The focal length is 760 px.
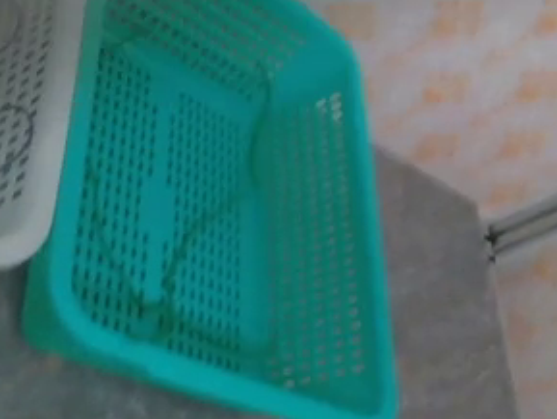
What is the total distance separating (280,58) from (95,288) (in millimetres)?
280

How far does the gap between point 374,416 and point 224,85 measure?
12.65 inches

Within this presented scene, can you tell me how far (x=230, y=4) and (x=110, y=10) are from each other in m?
0.10

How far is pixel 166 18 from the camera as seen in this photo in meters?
0.62

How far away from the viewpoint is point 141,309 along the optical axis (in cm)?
51.6

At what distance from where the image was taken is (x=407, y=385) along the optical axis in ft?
2.33

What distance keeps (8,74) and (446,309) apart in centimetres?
53.7

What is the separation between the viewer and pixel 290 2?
2.075 feet

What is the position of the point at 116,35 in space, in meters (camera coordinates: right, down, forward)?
(-0.131, -0.140, 0.608)

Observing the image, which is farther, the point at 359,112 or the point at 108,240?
the point at 359,112

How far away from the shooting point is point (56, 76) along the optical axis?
1.347ft

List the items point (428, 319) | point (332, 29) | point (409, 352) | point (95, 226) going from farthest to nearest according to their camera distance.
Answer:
point (428, 319) > point (409, 352) > point (332, 29) > point (95, 226)

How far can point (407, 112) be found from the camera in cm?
82.8

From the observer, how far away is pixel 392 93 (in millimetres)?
799

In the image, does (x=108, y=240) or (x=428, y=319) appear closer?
(x=108, y=240)

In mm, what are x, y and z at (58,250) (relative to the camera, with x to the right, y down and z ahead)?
(-108, 20, 361)

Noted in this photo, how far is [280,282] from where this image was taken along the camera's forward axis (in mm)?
597
